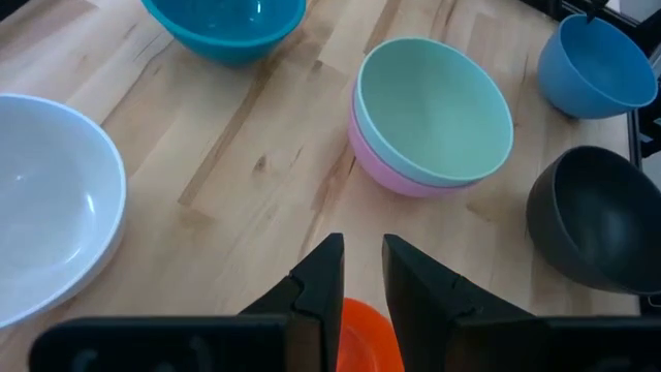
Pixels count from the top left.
Tool tip moves 530 mm along its heading. Still short of the mint bowl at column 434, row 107 afterwards?
=> No
To get my fingers lined up with the mint bowl, which way and how far do I move sideways? No need to be exact. Reply in plain English.
=> The lateral shift required before the jaws line up with the mint bowl is 95 mm to the right.
In the end effector frame, what up/down move lines me up with the mint bowl? No need to be exact. Reply in plain English.
=> The TCP, moving up or down in the tool frame to center on the mint bowl, needs to go 16 mm up.
